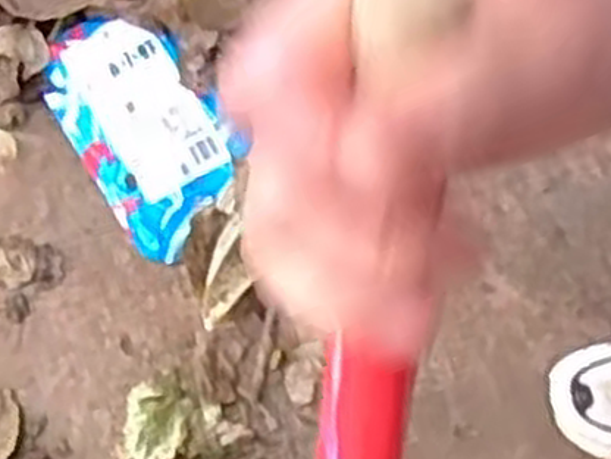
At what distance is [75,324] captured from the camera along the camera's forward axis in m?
0.957

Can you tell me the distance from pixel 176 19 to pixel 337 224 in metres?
0.798

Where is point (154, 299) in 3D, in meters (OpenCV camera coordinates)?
(-0.132, 0.061, 0.971)

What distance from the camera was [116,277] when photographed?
970 mm

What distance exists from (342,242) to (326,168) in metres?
0.017

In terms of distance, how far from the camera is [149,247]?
0.970m

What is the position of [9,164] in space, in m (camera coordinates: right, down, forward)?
(-0.261, -0.058, 0.972)

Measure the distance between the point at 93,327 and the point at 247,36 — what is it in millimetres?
768

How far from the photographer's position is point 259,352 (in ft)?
3.180

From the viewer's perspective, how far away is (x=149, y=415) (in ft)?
3.045

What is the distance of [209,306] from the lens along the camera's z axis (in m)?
0.948

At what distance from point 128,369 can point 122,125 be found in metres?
0.212

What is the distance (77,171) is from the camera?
39.05 inches

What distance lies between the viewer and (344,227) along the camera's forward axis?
22.4 cm

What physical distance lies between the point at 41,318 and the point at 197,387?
147 mm

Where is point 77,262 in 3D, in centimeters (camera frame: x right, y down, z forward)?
(-20.0, 2.9, 96.7)

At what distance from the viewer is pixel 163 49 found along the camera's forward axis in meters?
0.984

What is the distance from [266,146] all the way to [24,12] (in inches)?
32.08
